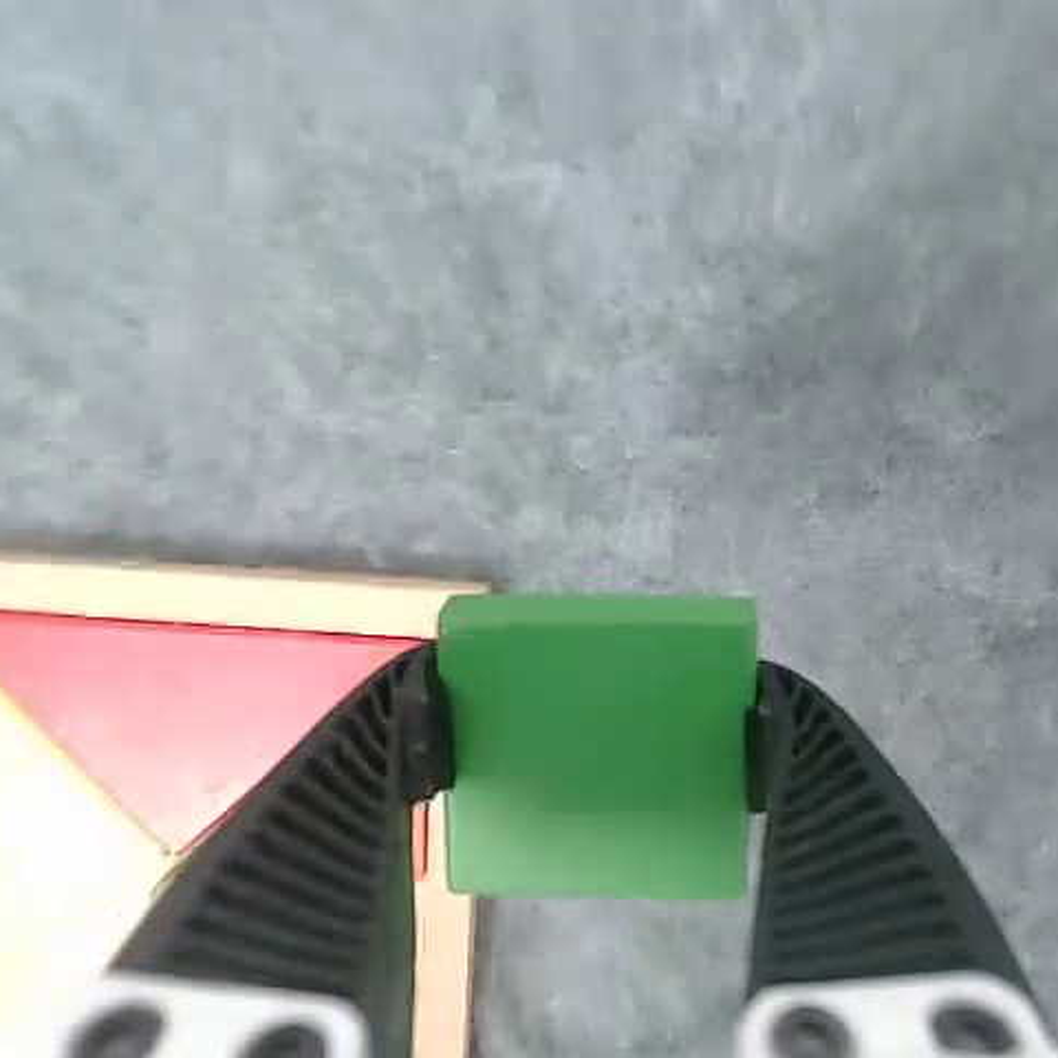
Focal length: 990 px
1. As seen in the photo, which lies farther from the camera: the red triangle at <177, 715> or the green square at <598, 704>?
The red triangle is the more distant one.
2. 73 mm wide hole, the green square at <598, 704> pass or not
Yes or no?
Yes
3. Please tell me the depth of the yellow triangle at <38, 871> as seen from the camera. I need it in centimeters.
Around 20.2 cm.
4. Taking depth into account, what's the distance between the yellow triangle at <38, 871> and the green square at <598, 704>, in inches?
About 5.8 in, straight-line.
